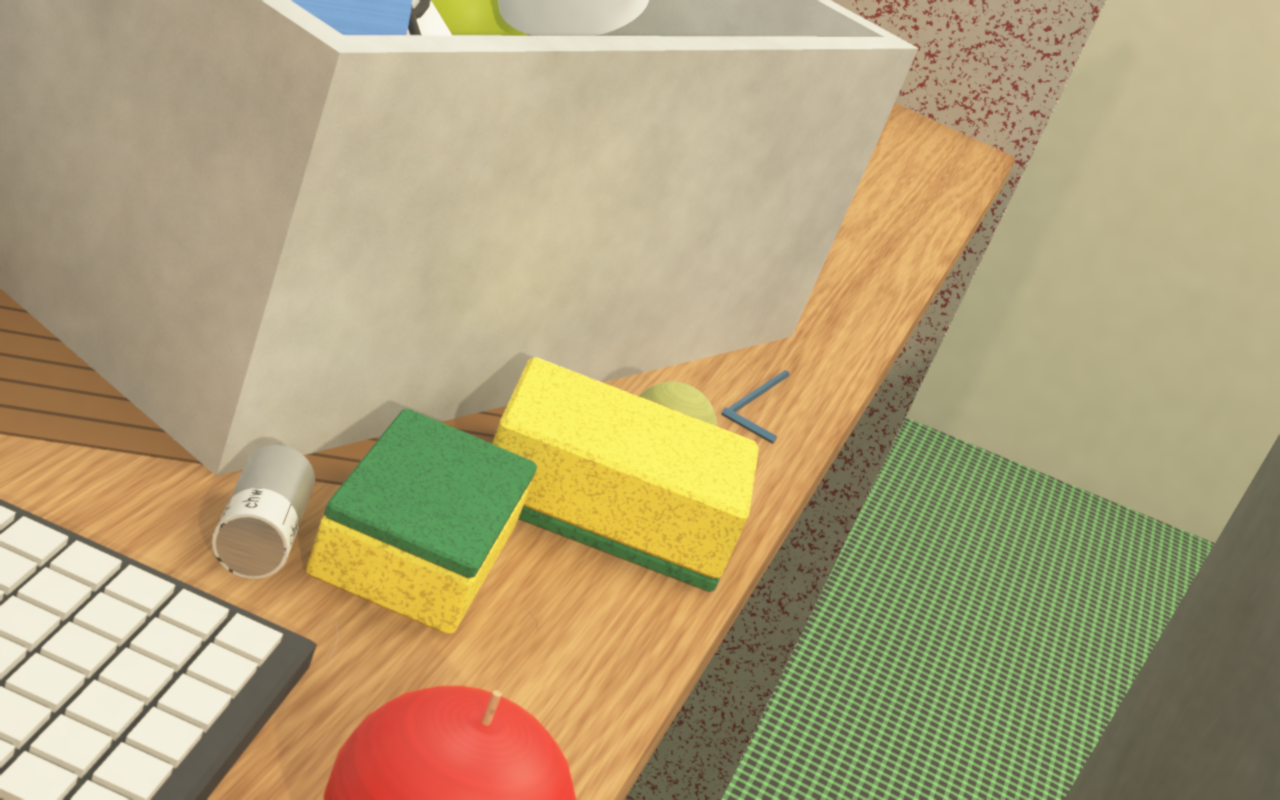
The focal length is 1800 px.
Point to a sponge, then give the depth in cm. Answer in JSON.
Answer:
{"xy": [629, 474], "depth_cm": 70.0}

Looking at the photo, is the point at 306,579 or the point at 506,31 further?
the point at 506,31

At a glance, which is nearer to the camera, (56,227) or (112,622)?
(112,622)

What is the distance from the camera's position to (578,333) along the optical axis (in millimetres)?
809

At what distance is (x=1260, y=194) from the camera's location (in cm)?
312.7

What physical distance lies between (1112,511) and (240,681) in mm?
2987

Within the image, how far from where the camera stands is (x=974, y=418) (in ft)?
11.083

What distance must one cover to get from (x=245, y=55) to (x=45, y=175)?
127 millimetres

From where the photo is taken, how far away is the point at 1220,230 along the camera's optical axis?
10.377 feet

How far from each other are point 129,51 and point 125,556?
0.194 meters

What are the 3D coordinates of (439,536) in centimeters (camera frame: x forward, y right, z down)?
(62.5, -6.9, 4.7)

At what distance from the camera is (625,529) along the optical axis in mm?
710

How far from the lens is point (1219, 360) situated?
3.256 metres

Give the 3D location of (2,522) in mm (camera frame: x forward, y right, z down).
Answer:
(571, -202, 39)

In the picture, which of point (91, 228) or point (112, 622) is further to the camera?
point (91, 228)

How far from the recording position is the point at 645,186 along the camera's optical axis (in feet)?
2.572

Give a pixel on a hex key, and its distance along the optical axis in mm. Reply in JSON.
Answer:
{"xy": [747, 400], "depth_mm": 881}

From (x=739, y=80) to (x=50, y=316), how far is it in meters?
0.308

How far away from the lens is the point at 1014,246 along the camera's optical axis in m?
3.236
